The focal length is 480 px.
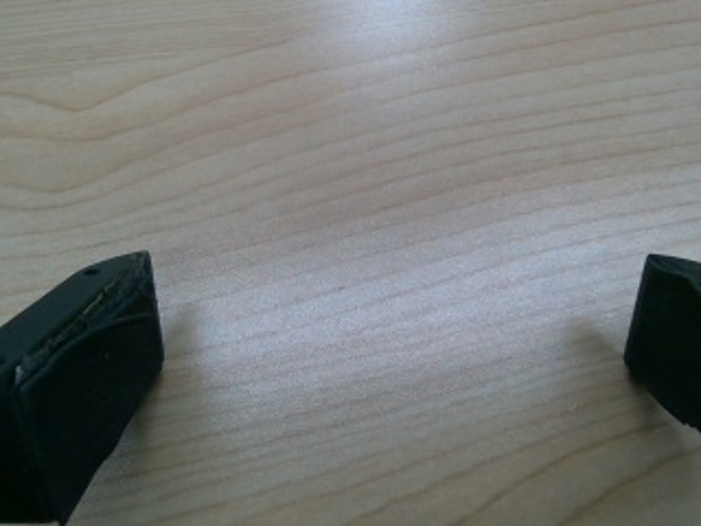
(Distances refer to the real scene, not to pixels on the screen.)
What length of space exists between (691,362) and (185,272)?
3.66 inches

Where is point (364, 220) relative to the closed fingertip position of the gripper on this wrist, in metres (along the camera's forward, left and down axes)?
(-0.003, 0.005, -0.012)

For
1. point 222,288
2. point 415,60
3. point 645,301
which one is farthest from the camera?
point 415,60

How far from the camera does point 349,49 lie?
0.429ft

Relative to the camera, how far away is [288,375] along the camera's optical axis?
9.4 cm

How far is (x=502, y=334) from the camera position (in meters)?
0.098

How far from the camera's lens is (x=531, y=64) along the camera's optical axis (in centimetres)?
12.9

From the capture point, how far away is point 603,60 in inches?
5.10

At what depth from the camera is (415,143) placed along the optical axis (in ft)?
0.386

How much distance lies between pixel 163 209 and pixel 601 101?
0.372ft

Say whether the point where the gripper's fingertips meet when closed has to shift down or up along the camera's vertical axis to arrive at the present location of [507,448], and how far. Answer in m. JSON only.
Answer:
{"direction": "down", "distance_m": 0.033}

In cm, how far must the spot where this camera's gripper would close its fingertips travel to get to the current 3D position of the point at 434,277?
1.3

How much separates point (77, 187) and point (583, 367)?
11.9 centimetres

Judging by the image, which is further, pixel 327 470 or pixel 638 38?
pixel 638 38

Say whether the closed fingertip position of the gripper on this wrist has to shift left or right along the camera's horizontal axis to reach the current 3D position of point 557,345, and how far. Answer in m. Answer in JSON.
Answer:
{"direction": "right", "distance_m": 0.034}

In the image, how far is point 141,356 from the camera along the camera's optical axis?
78 mm

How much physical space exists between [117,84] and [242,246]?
0.062m

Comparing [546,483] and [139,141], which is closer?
[546,483]

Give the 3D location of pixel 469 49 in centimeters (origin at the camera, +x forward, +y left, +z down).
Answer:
(13.1, -3.3, -5.9)

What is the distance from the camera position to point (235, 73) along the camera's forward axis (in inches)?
5.01

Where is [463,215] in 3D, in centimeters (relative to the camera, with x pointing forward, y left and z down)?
(10.9, -2.6, -1.1)

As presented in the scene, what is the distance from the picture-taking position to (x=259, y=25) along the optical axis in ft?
0.442

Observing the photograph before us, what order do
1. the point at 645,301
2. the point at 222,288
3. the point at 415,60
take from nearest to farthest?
the point at 645,301 → the point at 222,288 → the point at 415,60

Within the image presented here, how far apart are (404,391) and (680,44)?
0.124 meters

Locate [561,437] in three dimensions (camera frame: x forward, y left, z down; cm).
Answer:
(9.0, -4.0, 3.3)

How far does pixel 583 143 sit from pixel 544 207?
0.074ft

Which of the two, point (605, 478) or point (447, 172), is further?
point (447, 172)
